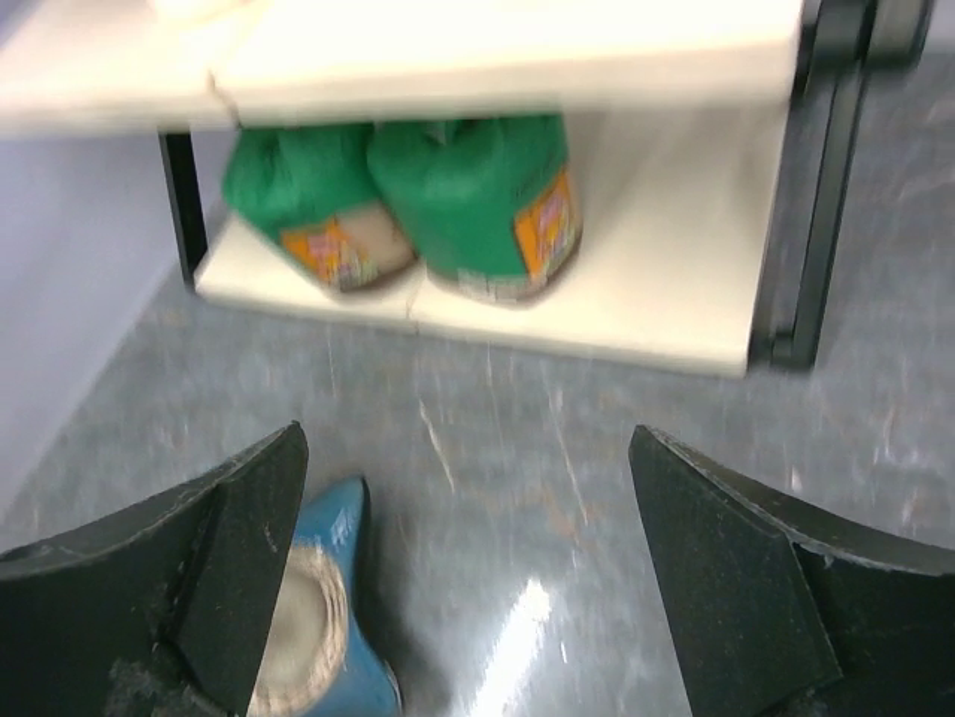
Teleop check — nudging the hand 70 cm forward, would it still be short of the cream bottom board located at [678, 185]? no
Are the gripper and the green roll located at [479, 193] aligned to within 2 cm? no
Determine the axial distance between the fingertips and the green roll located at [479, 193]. roughly 18.3 cm
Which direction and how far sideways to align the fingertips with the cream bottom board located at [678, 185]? right by 14.2 cm
